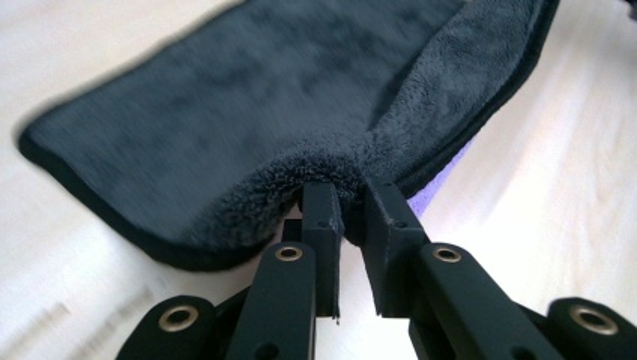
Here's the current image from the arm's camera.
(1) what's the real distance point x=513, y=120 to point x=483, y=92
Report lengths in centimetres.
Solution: 13.0
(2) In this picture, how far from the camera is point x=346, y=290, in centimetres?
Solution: 18.3
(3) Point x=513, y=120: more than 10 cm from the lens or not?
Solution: Yep.
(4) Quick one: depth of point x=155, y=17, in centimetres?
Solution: 27.5
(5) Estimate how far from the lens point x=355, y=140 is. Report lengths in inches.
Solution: 5.7
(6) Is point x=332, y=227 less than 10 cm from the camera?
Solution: Yep.
